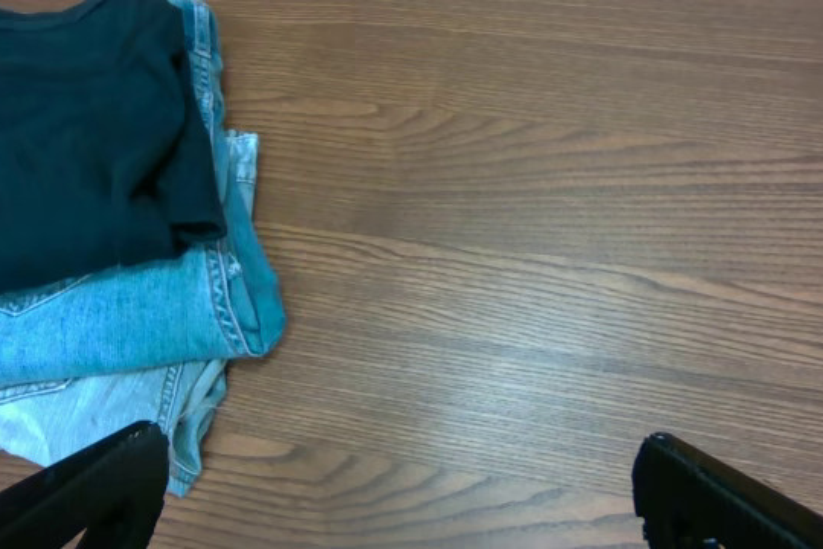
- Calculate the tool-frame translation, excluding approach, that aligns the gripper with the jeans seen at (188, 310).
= left by 5.2 inches / down by 3.1 inches
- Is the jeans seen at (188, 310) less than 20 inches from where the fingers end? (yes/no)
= yes
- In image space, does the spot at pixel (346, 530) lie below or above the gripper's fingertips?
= below
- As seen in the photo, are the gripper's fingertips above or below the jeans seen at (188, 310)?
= below
